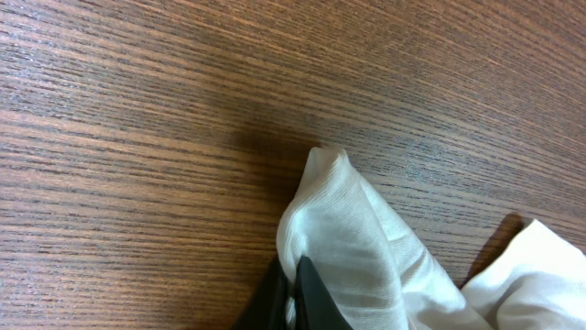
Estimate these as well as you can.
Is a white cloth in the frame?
yes
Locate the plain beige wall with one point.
I don't see any plain beige wall in this image.
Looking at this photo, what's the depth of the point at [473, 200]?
123 millimetres
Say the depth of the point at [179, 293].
92 millimetres
